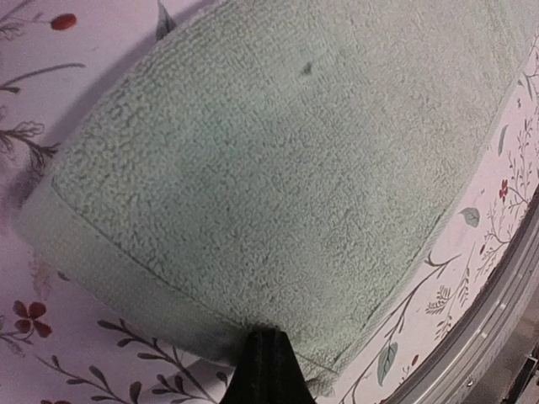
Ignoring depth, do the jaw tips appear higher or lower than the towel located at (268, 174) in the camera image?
lower
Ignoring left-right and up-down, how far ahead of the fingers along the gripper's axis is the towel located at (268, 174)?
1.6 cm
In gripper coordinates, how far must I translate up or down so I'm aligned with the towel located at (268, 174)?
up 5.7 cm
